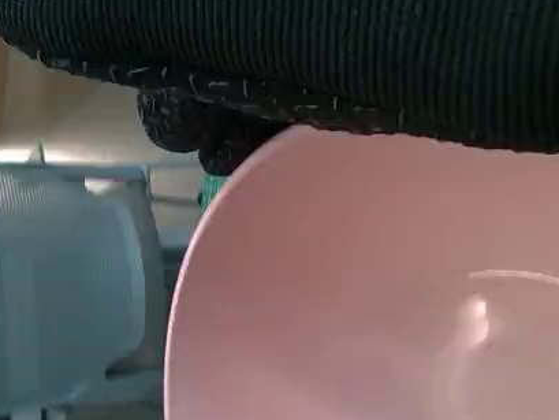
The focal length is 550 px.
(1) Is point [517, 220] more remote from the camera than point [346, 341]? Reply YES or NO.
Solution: NO
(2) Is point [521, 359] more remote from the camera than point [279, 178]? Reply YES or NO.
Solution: YES
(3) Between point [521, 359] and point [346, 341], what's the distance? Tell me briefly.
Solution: Straight line: 0.043 m.
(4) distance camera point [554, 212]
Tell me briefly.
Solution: Estimated at 0.113 m.
